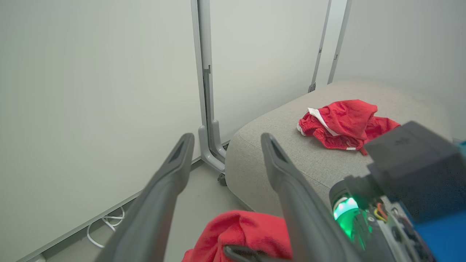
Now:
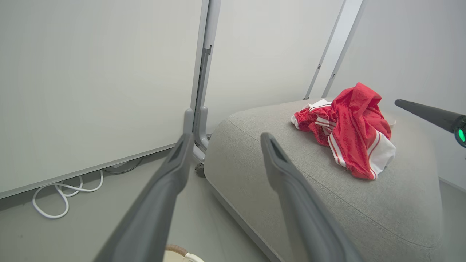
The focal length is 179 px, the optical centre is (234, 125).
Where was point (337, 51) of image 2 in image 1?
[336, 32]
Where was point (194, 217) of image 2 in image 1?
hidden
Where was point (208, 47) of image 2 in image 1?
[207, 67]
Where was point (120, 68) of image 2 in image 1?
[134, 110]
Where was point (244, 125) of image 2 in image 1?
[254, 140]
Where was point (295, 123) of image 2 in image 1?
[300, 130]
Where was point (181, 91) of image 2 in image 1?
[191, 112]
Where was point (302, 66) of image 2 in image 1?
[302, 56]
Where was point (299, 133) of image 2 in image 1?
[306, 140]
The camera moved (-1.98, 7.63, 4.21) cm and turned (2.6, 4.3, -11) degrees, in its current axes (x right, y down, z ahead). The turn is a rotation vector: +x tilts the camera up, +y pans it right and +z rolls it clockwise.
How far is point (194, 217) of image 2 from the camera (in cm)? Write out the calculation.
Match in image 1: hidden, so can't triangulate
Depth by eye ≈ 59.5 cm
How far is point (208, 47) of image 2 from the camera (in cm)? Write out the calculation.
Match in image 1: (207, 67)
Lens distortion: small
With the camera's turn undone = (207, 67) rotated by (-2.6, -4.3, 11) degrees = (204, 70)
Disparity in y = 70 - 47 = 23 px
Pixels from centre = 70 - 125 = -55 px
Depth = (focal length * move down - pixels from centre * move ahead) / disparity = (179 * 7.63 - (-55) * 4.21) / 23 = (1365.77 - (-231.55)) / 23 = 1597.32 / 23 = 69.4 cm
